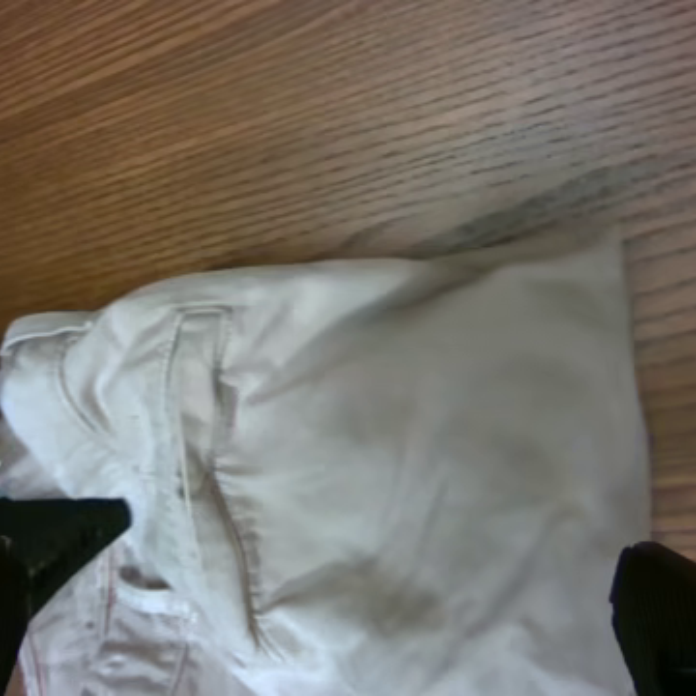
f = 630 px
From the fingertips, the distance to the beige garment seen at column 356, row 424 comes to 160mm.
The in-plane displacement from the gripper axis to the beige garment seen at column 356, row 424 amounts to 14mm to the right and 63mm down.
